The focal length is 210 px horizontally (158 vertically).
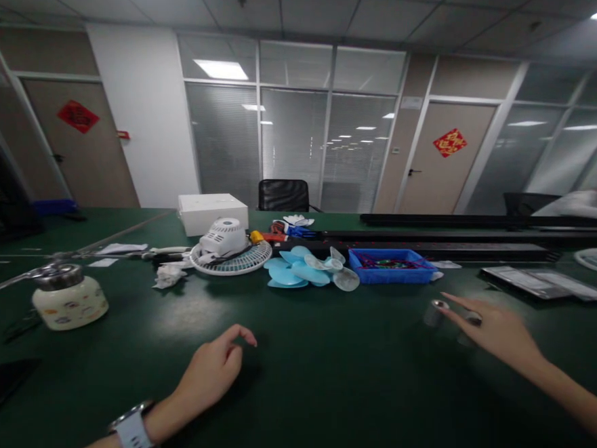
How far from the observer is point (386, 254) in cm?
63.1

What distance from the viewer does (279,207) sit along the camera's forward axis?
1.81m

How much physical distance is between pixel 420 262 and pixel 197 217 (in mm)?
747

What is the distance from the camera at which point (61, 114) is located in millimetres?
2919

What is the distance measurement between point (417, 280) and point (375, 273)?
0.404 feet

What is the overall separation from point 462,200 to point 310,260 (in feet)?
13.43

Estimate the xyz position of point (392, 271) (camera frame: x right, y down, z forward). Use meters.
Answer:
(0.232, 0.156, 0.523)

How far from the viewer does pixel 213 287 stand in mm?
518

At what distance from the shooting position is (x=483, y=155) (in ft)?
10.07

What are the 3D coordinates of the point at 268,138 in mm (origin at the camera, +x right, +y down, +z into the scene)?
(-434, -1654, 3066)

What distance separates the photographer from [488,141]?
2871 millimetres

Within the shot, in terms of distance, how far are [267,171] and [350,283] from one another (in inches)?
136.97

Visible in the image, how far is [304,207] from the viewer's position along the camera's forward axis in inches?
76.41

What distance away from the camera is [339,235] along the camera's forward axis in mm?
766

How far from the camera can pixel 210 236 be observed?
0.53 meters

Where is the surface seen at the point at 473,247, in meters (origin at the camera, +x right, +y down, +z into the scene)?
(0.591, 0.106, 0.701)

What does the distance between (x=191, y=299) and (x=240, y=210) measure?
47.9 centimetres

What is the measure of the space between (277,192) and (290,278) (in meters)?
1.43
